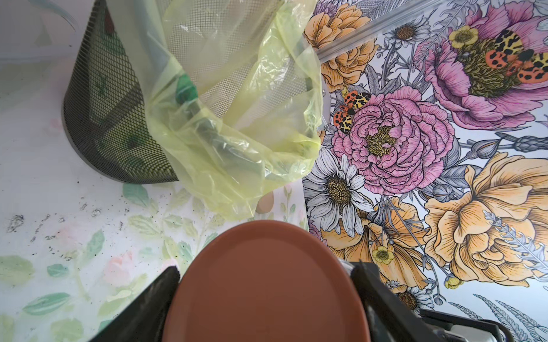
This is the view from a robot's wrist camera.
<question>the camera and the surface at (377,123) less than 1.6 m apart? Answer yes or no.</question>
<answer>yes</answer>
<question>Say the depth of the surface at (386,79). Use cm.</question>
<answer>It's roughly 70 cm from the lens.</answer>
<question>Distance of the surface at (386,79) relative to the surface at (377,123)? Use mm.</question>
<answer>About 143 mm, straight-line.</answer>
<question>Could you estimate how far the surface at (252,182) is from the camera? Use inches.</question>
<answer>Around 6 in.</answer>
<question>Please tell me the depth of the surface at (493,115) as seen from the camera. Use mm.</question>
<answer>The depth is 563 mm.</answer>
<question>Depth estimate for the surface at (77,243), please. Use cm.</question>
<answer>Looks like 25 cm.</answer>
